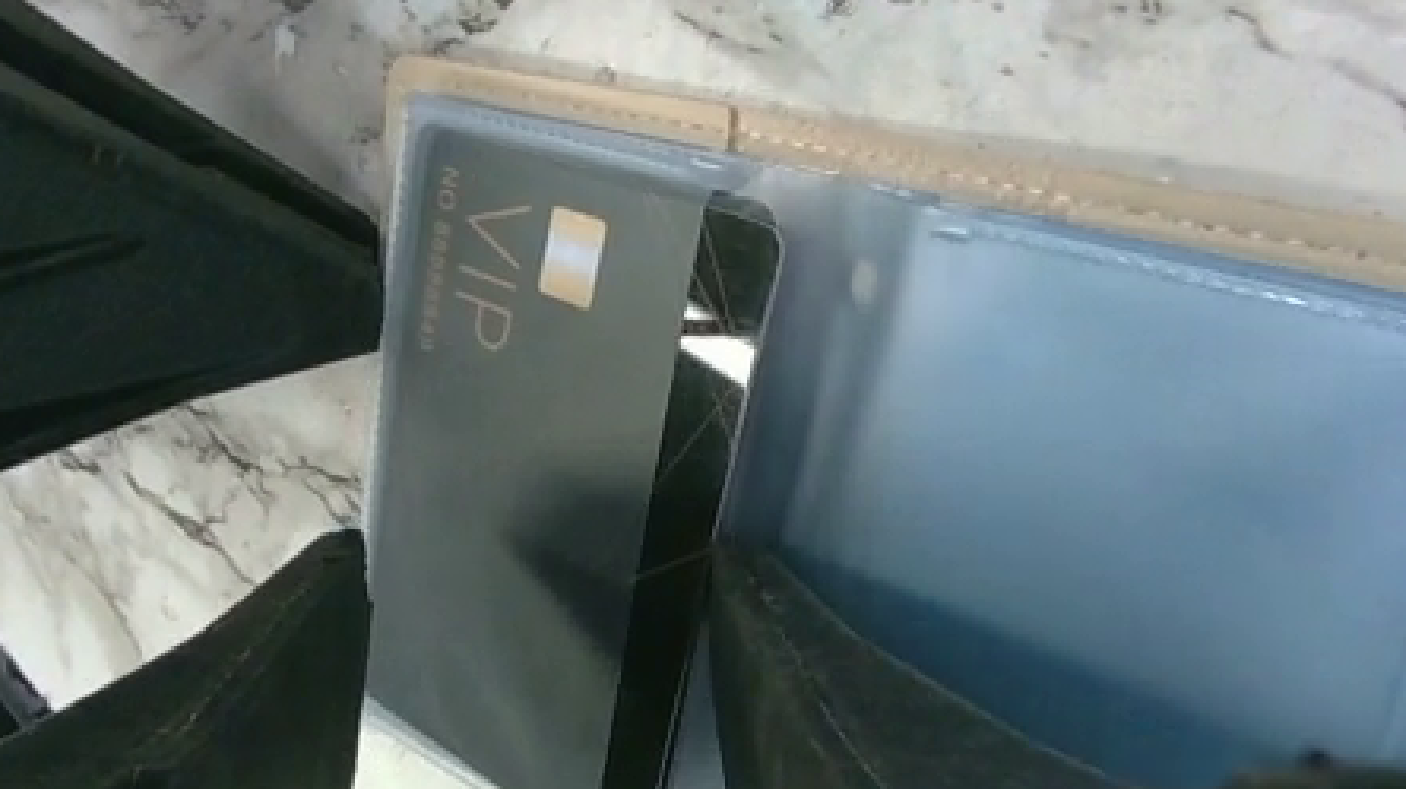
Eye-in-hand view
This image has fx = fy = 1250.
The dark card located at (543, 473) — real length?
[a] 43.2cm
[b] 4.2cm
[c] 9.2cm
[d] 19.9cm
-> c
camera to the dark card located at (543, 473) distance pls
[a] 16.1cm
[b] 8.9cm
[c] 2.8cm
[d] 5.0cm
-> a
